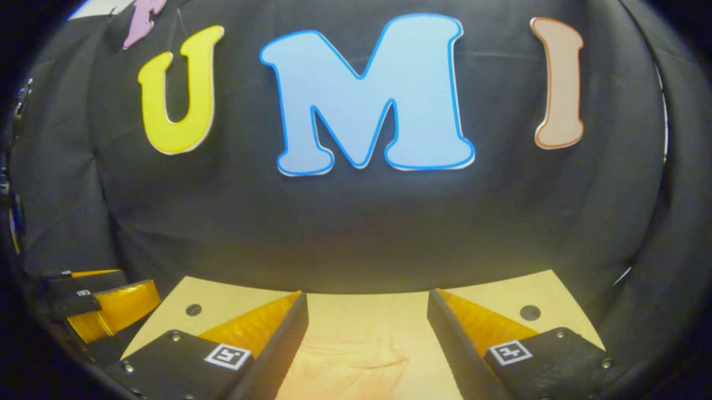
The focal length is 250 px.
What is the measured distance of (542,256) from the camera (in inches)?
25.63

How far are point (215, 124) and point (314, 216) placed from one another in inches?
13.49

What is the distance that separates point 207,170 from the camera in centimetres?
51.2

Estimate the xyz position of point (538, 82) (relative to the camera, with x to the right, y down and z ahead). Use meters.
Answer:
(0.444, -0.323, 0.410)

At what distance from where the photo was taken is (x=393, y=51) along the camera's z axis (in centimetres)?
40.0

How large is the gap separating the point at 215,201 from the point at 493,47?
2.563ft

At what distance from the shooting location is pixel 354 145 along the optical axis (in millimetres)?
490

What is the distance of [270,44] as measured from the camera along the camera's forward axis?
15.48 inches

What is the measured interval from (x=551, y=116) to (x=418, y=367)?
748 mm

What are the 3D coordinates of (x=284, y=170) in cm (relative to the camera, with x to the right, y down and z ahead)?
(-15.6, -7.2, 51.3)

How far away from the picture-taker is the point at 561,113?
1.391ft

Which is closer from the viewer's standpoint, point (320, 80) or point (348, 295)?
point (320, 80)

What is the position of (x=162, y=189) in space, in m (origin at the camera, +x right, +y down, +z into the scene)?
(-0.527, -0.026, 0.512)

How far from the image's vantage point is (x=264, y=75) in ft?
1.435

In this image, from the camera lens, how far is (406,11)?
0.356 meters

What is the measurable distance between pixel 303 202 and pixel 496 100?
51.8 cm

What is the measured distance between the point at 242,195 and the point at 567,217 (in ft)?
3.198

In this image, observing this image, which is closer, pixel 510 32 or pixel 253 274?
pixel 510 32

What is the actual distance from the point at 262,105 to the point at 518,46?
2.037 feet

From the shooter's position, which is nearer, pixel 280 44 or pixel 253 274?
pixel 280 44

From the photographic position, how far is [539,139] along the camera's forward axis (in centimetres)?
47.1
